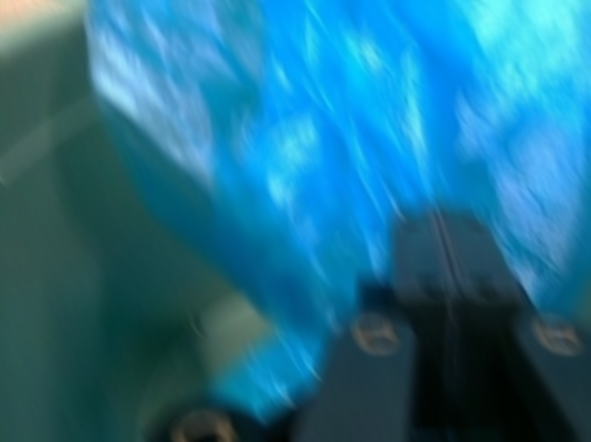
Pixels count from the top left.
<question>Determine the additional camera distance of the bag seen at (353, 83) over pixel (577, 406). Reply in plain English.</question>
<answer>Relative to the camera, the bag seen at (353, 83) is deeper than pixel (577, 406) by 8.2 centimeters.</answer>
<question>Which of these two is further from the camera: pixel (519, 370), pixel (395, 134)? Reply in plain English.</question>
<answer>Between pixel (395, 134) and pixel (519, 370), the one that lies farther from the camera is pixel (395, 134).</answer>
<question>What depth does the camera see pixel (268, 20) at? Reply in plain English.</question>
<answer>The distance from the camera to pixel (268, 20) is 13.4 centimeters.</answer>
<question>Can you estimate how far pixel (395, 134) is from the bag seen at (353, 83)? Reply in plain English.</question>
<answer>The Euclidean distance from the bag seen at (353, 83) to pixel (395, 134) measures 2.0 centimeters.</answer>
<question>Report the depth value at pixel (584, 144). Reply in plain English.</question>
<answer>Seen from the camera, pixel (584, 144) lies at a depth of 11.2 centimeters.</answer>
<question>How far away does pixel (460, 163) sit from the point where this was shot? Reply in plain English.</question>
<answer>Pixel (460, 163) appears at a camera distance of 11.9 centimeters.</answer>
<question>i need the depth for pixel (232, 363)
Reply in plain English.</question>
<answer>Pixel (232, 363) has a depth from the camera of 30.3 centimeters.</answer>
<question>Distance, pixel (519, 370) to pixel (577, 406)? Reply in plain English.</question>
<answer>Taking depth into account, pixel (519, 370) and pixel (577, 406) are 1.1 centimeters apart.</answer>
